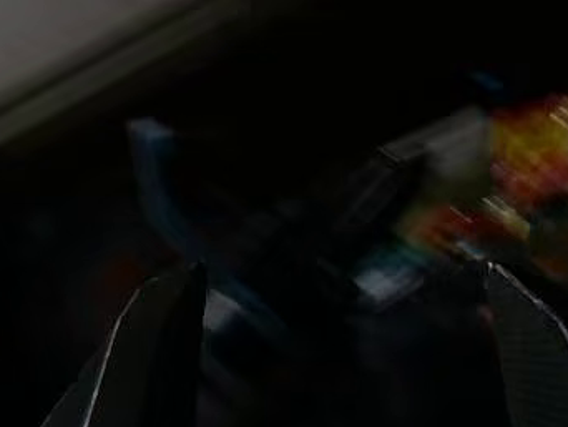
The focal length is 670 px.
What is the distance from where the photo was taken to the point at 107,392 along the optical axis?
7.6 cm

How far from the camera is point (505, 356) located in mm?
101

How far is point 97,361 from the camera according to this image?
8.2 centimetres

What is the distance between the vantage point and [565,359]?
0.268ft

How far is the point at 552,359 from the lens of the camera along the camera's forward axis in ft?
0.28

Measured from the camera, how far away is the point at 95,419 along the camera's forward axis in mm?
73
